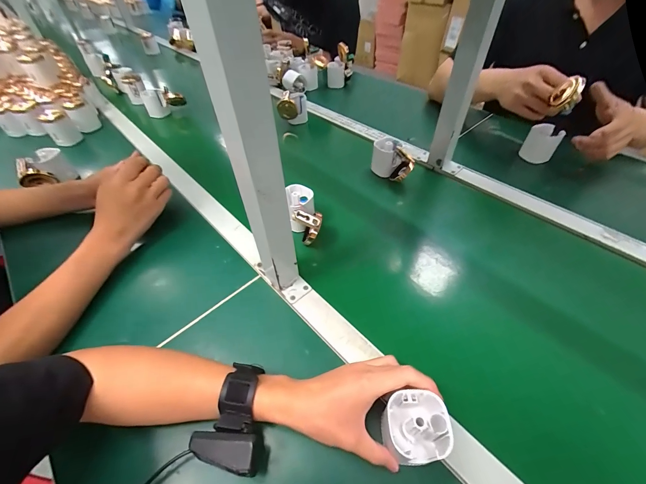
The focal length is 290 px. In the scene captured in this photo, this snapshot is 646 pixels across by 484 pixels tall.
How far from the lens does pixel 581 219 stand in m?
0.510

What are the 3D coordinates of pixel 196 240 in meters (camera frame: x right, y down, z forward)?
(-0.228, -0.002, 0.514)

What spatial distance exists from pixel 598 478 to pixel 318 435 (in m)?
0.348

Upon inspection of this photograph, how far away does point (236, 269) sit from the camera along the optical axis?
0.461 m

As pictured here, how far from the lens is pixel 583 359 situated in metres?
0.397

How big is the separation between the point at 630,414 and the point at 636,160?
570 millimetres

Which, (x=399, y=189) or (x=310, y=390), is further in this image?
(x=399, y=189)

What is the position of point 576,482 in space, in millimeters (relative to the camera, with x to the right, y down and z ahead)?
(305, 289, 344)

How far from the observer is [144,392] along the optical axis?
299 millimetres

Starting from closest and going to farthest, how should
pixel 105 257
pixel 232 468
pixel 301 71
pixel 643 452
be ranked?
pixel 232 468 < pixel 643 452 < pixel 105 257 < pixel 301 71

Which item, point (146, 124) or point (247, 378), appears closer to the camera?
point (247, 378)

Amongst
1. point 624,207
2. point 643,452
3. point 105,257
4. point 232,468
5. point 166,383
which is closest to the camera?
point 232,468

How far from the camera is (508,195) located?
558mm

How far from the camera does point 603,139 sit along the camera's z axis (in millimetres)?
526

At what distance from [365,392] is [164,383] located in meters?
0.209

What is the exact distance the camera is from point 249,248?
0.534 m

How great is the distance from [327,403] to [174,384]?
0.162 m

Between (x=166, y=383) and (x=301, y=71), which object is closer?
(x=166, y=383)

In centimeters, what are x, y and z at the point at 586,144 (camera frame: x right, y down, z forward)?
(49.4, -18.3, 53.6)

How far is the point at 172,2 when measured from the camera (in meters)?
2.110

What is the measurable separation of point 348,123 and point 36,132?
87.5cm

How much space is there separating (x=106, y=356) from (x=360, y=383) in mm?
276

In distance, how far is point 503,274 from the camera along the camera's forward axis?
47.8cm
